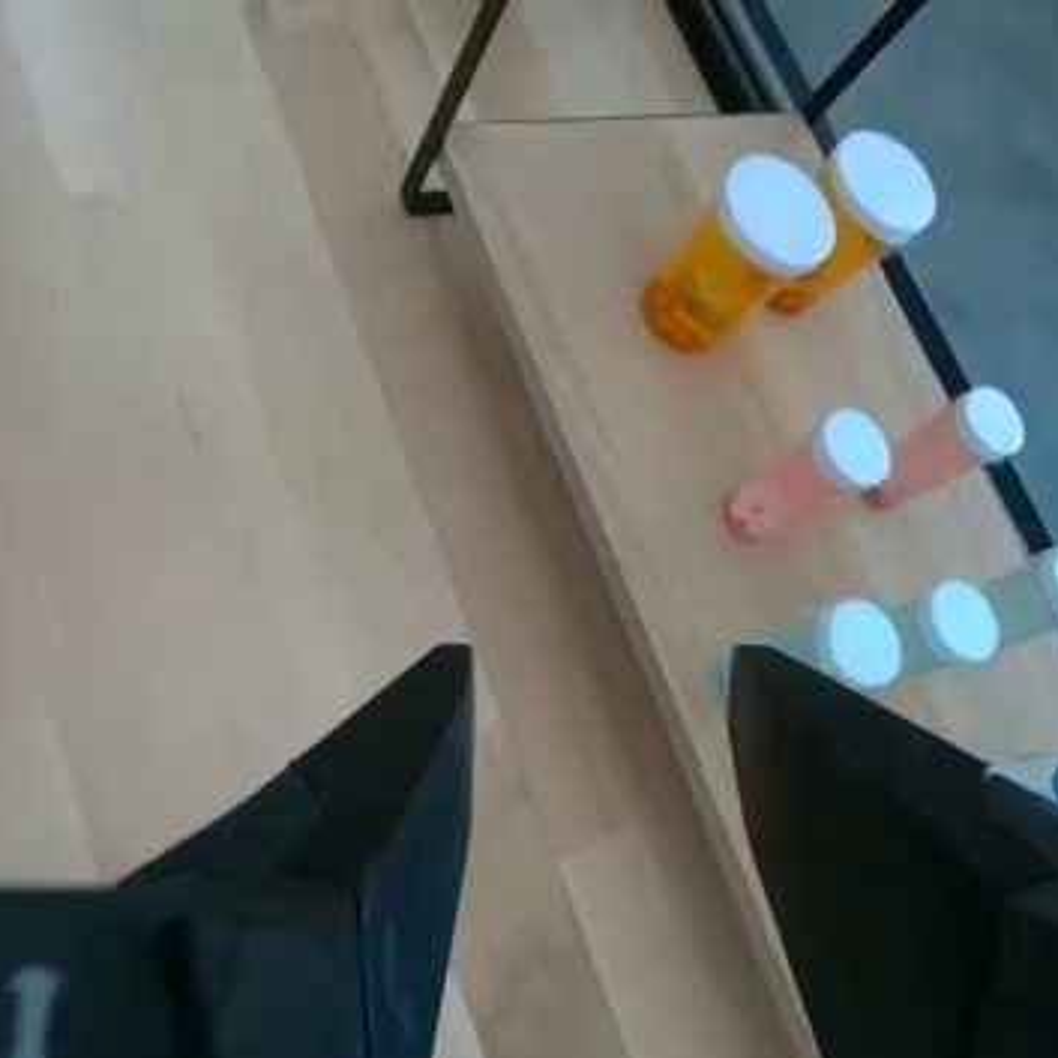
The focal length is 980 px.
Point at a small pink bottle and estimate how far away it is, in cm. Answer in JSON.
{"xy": [837, 466], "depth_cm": 31.0}
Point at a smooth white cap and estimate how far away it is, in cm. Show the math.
Position in the image: (990, 424)
Endpoints: (972, 389), (1006, 456)
Apparent size = √((1006 - 972)² + (456 - 389)²) = 75 px
Physical size ≈ 2.6 cm
Distance from the camera = focal length · physical size / apparent size = 980 · 2.6 / 75 = 34.0 cm
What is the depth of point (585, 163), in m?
0.402
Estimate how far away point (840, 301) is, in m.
0.430
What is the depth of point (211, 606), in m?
0.326
